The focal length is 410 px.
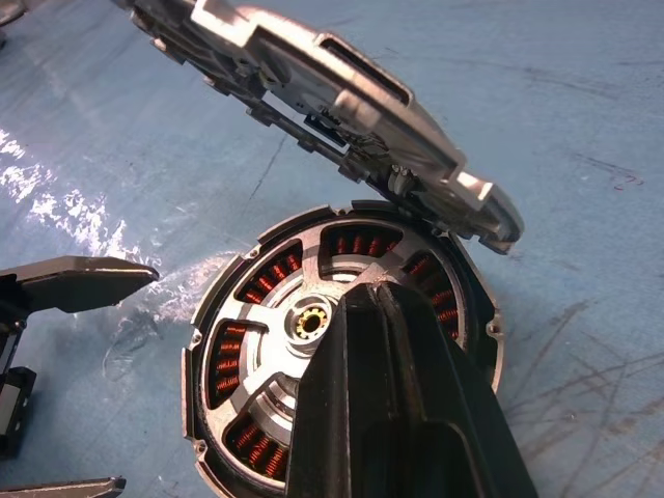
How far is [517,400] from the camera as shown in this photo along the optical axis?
0.124 m

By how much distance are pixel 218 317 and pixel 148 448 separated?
2.96 inches

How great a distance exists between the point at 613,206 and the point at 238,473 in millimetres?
153

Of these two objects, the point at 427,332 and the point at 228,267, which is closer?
the point at 427,332

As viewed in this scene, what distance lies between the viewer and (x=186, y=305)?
0.196 metres

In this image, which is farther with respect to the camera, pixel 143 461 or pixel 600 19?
pixel 600 19

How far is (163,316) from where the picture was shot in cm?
19.7

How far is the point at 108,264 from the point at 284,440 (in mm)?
113

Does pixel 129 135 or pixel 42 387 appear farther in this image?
pixel 129 135

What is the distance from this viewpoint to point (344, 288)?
116mm

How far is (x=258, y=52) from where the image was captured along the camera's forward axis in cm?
6.9

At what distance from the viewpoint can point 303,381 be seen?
69 millimetres

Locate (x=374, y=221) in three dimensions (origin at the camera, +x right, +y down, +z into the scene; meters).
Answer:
(0.014, -0.009, 0.123)

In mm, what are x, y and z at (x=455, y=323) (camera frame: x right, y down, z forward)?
(31, 18, 100)

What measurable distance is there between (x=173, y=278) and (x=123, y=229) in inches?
2.72

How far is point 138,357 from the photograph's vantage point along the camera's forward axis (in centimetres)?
18.9

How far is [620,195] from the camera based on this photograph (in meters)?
0.148
